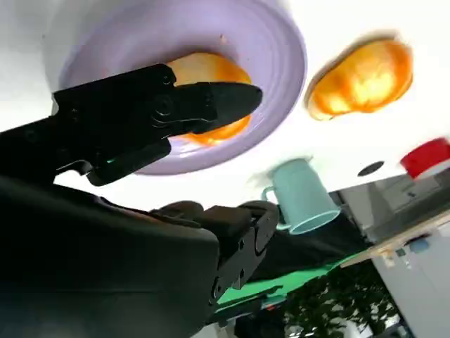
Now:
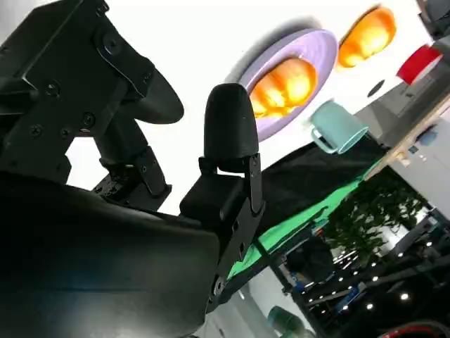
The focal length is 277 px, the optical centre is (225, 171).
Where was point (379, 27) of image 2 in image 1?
[385, 64]
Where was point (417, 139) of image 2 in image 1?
[407, 242]
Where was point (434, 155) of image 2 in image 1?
[420, 266]
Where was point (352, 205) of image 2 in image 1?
[323, 287]
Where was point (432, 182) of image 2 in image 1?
[411, 294]
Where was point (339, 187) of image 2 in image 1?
[300, 270]
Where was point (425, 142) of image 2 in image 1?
[415, 249]
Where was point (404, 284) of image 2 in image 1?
out of view
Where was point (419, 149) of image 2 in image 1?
[407, 254]
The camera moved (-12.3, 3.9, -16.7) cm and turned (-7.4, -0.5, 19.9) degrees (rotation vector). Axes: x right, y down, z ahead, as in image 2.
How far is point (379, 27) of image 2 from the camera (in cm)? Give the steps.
Match in image 1: (385, 64)
Lens distortion: small
Corrected for the turn = (385, 64) rotated by (7.4, 0.5, -19.9) degrees = (344, -34)
Parallax in y = -34 - 27 = -61 px
Pixels from centre = -34 - 171 = -205 px
Depth = (focal length × move down - pixels from centre × move ahead) / parallax = (277 × 3.9 - (-205) × (-16.7)) / (-61) = (1080.3 - 3423.5) / (-61) = -2343.2 / (-61) = 38.4 cm
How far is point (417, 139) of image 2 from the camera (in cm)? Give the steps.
Match in image 1: (407, 242)
Lens distortion: small
Corrected for the turn = (407, 242) rotated by (7.4, 0.5, -19.9) degrees = (416, 140)
Parallax in x = 416 - 417 = -1 px, too small to triangulate
Estimated depth ≈ 219.6 cm
